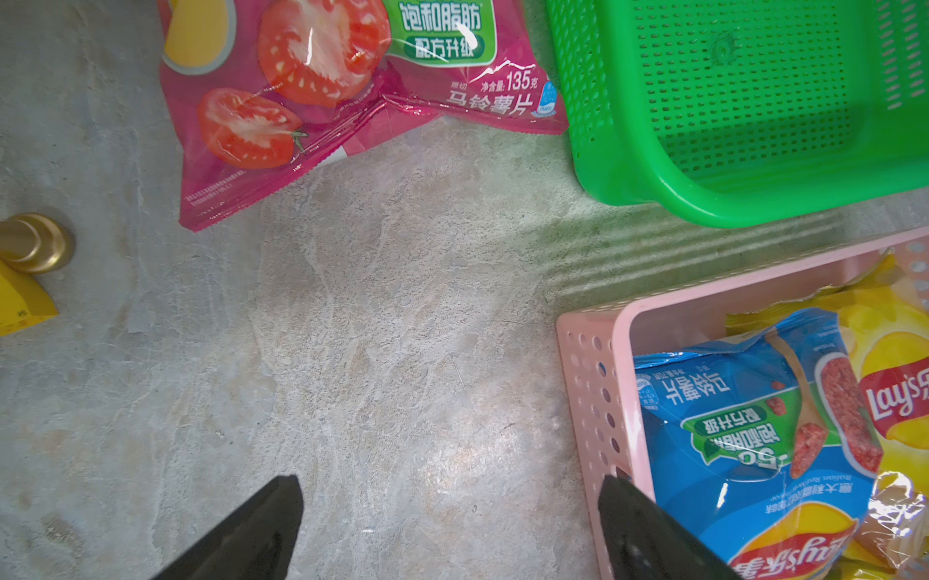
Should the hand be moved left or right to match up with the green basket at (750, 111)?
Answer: Hmm, right.
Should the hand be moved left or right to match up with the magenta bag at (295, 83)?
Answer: Hmm, left.
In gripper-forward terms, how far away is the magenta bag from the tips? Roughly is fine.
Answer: About 95 millimetres, forward only.
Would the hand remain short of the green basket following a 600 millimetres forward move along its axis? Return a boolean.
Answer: False
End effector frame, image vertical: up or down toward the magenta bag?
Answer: That's a move up.
